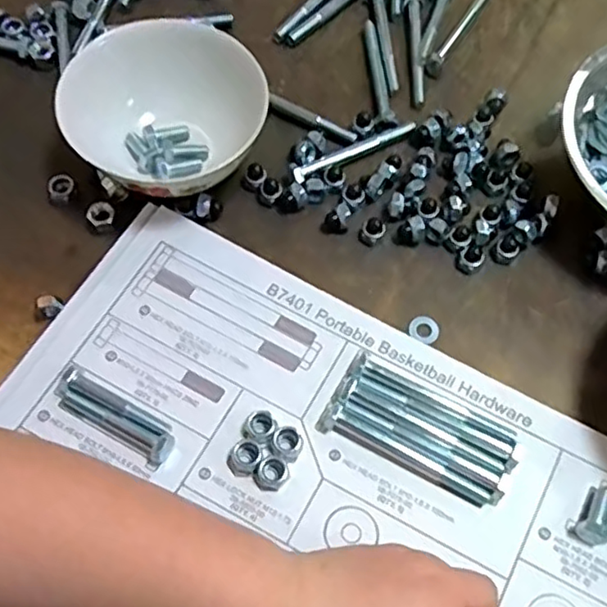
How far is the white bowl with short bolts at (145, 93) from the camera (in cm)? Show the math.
Edge pixels: (53, 108), (268, 108)
Physical size ≈ 14.5 cm
Apparent size = 268 − 53 = 215 px
Focal length ≈ 630 px
Distance = focal length × physical size ÷ apparent size = 630 × 14.5 ÷ 215 = 42.5 cm
